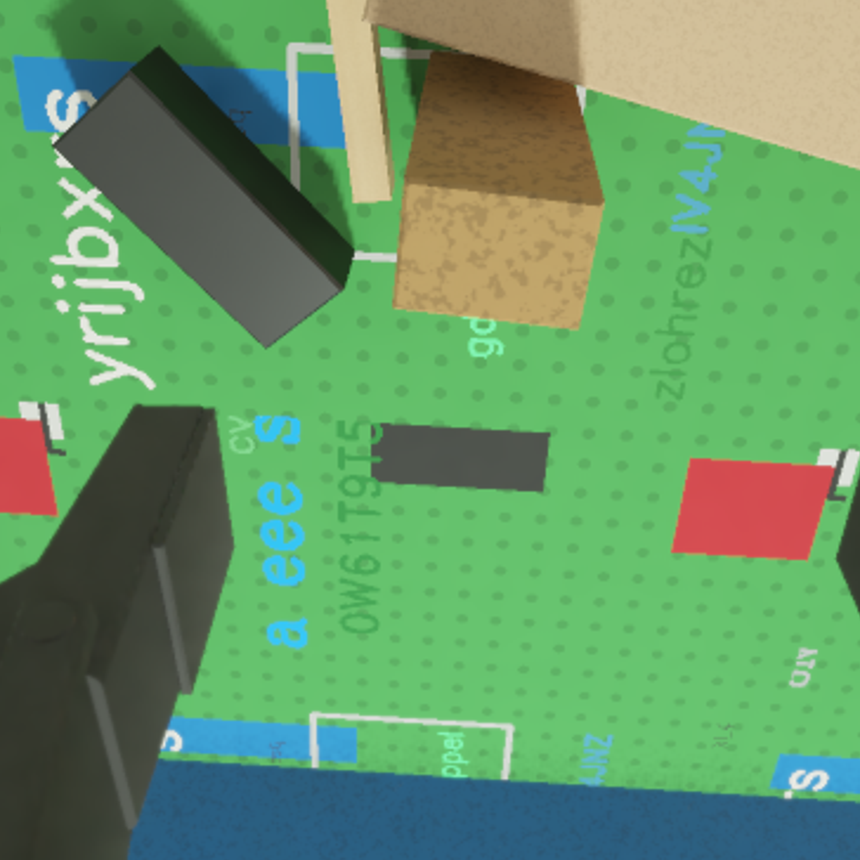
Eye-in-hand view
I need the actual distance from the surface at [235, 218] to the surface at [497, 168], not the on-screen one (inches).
3.3 inches
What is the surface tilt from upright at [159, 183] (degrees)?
90 deg
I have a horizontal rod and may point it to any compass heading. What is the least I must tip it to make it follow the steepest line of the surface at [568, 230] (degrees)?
0 deg
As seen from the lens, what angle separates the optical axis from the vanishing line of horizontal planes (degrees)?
55 deg
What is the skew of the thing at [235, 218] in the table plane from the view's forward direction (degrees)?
45 deg
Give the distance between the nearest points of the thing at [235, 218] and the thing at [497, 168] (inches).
1.2 inches
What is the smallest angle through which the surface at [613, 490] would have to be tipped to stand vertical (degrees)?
90 deg
